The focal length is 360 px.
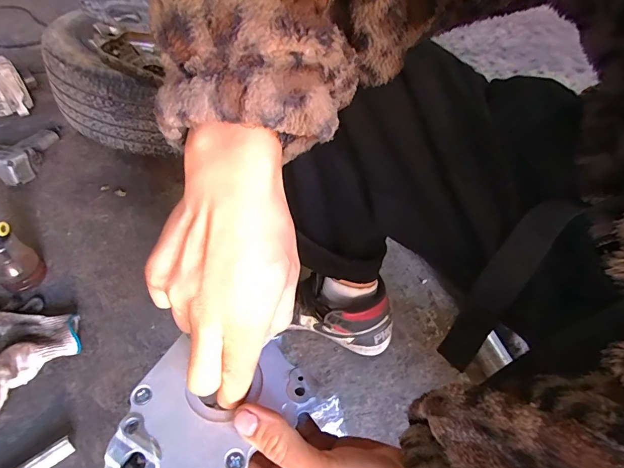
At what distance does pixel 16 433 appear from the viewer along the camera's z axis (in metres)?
0.432

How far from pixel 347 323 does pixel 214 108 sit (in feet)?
1.436

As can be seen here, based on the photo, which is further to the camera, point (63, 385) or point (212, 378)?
point (63, 385)

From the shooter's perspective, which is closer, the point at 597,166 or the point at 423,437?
the point at 423,437

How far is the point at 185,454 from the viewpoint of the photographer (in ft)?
0.704

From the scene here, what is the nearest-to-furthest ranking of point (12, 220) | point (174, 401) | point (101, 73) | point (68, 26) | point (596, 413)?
1. point (596, 413)
2. point (174, 401)
3. point (12, 220)
4. point (101, 73)
5. point (68, 26)

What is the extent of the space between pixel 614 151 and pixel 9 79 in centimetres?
117.4

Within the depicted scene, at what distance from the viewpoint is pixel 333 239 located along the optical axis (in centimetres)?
47.9

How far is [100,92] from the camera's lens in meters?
0.757

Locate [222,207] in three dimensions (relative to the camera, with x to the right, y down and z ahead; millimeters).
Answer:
(-50, -15, 199)

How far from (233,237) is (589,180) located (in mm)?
273

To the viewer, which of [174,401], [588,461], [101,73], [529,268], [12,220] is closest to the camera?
[588,461]

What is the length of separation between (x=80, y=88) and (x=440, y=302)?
88.9cm

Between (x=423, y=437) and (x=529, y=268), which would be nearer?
(x=423, y=437)

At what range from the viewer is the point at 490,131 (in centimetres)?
34.9

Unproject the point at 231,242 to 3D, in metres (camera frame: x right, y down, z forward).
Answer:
(-0.045, 0.005, 0.199)

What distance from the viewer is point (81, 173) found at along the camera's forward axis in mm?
803

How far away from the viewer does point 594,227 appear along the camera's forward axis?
283mm

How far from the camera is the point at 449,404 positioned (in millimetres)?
230

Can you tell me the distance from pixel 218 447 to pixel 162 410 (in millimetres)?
44

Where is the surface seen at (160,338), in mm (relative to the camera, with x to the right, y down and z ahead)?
(-257, 177, 593)

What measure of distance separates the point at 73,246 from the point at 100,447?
364mm

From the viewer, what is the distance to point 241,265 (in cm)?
19.9
